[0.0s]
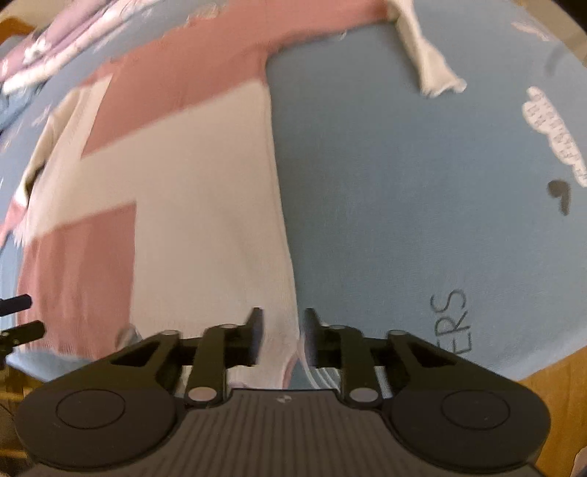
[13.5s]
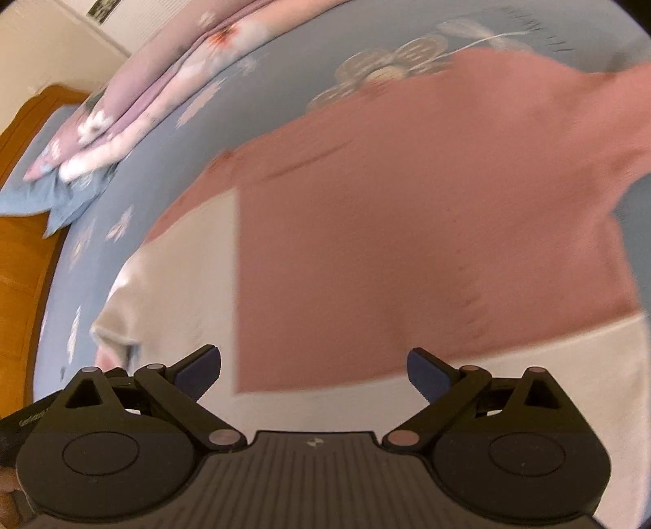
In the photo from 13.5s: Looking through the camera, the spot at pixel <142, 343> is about 29.9 cm away.
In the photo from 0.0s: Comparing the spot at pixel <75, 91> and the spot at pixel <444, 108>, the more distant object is the spot at pixel <75, 91>.
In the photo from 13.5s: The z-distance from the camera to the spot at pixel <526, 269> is 14.2 cm.
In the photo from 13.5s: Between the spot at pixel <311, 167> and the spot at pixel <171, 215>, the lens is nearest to the spot at pixel <311, 167>.
